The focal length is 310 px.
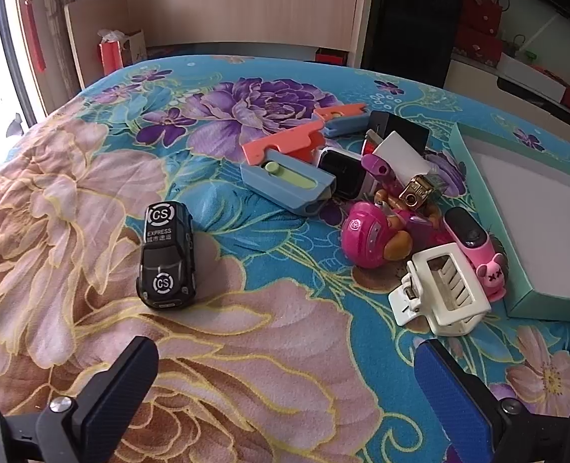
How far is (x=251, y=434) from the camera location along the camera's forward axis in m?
0.121

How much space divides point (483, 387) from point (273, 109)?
0.333 m

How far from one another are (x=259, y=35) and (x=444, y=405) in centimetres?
162.2

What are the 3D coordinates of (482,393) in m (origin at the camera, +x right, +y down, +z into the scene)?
(0.058, 0.046, 0.067)

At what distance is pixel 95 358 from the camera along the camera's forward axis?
5.51 inches

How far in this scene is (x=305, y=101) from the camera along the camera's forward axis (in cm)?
35.6

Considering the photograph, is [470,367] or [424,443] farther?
[470,367]

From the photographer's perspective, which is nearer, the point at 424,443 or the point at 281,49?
the point at 424,443

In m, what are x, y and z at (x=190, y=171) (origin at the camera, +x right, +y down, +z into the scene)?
(-0.078, -0.050, 0.244)

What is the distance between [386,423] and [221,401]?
0.272 feet

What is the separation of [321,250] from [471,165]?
0.175 metres

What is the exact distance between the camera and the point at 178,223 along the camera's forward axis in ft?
0.575

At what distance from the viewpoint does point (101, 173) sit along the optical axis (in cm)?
23.9

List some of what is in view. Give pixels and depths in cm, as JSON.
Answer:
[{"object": "black toy car", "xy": [167, 262], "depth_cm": 16.2}]

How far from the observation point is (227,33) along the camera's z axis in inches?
51.86

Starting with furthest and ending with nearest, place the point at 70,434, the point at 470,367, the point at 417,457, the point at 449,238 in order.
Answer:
the point at 449,238
the point at 470,367
the point at 417,457
the point at 70,434

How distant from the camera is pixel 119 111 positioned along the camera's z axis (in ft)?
1.058

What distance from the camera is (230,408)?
0.129m
